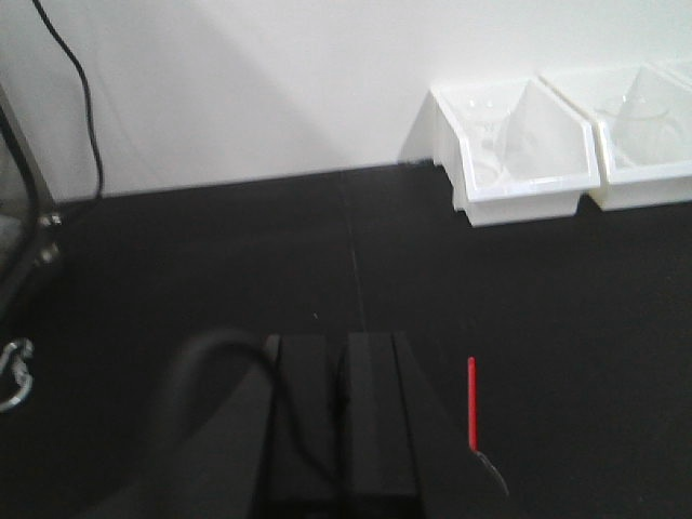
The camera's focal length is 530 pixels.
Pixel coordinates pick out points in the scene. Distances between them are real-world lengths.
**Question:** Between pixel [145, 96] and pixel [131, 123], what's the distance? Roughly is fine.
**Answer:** Somewhere around 5cm.

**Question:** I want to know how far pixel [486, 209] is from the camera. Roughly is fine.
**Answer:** That's 65cm.

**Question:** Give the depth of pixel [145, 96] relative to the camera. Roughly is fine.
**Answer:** I'd estimate 77cm.

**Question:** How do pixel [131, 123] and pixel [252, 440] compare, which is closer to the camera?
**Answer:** Pixel [252, 440] sits closer.

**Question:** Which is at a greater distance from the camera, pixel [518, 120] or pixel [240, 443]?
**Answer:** Pixel [518, 120] is further away.

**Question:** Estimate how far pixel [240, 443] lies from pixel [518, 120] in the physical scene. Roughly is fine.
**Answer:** About 78cm.

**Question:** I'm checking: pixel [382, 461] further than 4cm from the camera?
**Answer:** yes

